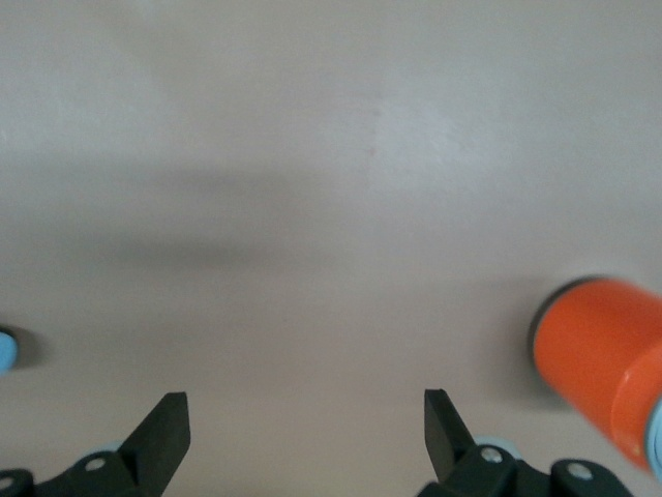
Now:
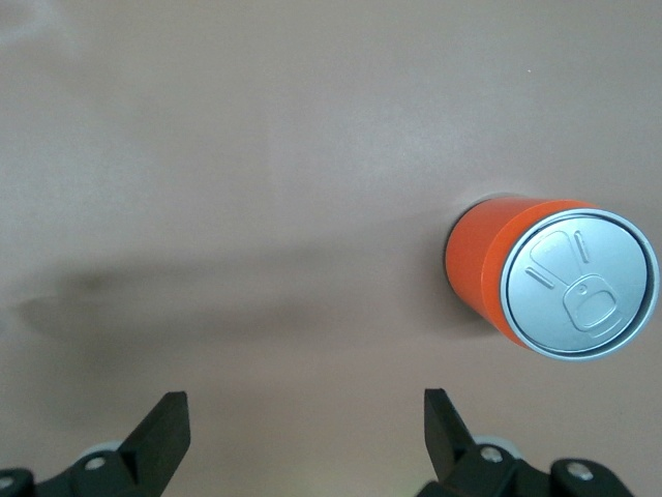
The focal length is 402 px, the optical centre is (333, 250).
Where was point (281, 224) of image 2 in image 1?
[366, 267]
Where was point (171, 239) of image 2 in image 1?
[233, 264]
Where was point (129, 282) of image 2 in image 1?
[175, 304]
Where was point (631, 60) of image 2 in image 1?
out of view
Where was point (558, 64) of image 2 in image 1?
out of view
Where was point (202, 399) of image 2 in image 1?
[237, 438]
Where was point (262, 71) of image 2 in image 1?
[380, 89]
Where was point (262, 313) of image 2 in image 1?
[323, 358]
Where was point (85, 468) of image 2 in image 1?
on the gripper
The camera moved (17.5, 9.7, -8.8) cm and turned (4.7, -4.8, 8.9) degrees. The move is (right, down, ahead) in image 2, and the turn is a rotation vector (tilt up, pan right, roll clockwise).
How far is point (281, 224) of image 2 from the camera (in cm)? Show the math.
Same point in image 1: (366, 267)
Lens distortion: small
Corrected for the turn = (366, 267) rotated by (-4.7, 4.8, -8.9) degrees = (405, 292)
Shift in x = 405 − 281 = 124 px
Pixels from centre = 405 − 333 = 72 px
Depth = (focal length × move right − pixels from centre × move ahead) ÷ shift = (402 × 17.5 − 72 × (-8.8)) ÷ 124 = (7035 − (-633.6)) ÷ 124 = 7668.6 ÷ 124 = 61.8 cm
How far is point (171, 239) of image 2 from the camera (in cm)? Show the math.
Same point in image 1: (233, 264)
Lens distortion: small
Corrected for the turn = (233, 264) rotated by (-4.7, 4.8, -8.9) degrees = (273, 309)
Shift in x = 273 − 171 = 102 px
Pixels from centre = 273 − 333 = -60 px
Depth = (focal length × move right − pixels from centre × move ahead) ÷ shift = (402 × 17.5 − (-60) × (-8.8)) ÷ 102 = (7035 − 528) ÷ 102 = 6507 ÷ 102 = 63.8 cm
